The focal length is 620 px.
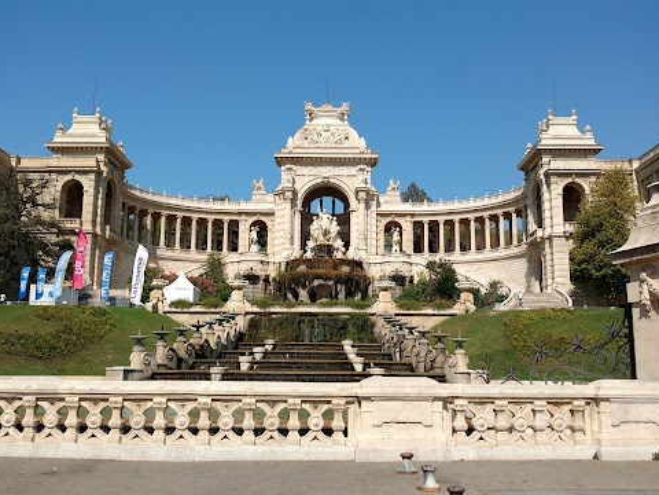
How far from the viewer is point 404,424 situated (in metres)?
8.10

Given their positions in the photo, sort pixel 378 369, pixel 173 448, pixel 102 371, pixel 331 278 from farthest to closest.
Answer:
pixel 331 278 → pixel 102 371 → pixel 378 369 → pixel 173 448

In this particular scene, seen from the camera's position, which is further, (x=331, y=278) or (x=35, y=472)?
(x=331, y=278)

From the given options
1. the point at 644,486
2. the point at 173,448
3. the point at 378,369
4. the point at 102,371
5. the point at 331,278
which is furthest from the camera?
the point at 331,278

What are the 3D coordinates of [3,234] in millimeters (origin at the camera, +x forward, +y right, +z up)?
(47521, -25244, 1012)

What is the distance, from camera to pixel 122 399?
8.35m

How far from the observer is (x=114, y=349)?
95.4 ft

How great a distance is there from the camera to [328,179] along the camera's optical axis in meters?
75.1

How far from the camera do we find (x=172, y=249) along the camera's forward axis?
3044 inches

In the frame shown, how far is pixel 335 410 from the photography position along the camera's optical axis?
8306mm

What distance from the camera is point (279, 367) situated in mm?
22535

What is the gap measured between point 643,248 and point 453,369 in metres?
11.5

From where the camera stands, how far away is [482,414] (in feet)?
27.5

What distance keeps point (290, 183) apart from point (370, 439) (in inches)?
2658

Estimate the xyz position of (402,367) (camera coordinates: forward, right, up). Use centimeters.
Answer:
(2288, 273, -446)

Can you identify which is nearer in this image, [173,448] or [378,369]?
[173,448]

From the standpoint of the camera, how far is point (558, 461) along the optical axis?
813 cm

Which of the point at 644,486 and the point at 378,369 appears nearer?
the point at 644,486

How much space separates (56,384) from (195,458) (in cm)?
225

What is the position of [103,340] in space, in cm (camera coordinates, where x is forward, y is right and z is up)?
(3046, -1119, -459)

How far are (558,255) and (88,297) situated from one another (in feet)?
143

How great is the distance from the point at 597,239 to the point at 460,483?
160 ft

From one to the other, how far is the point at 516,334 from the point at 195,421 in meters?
24.6
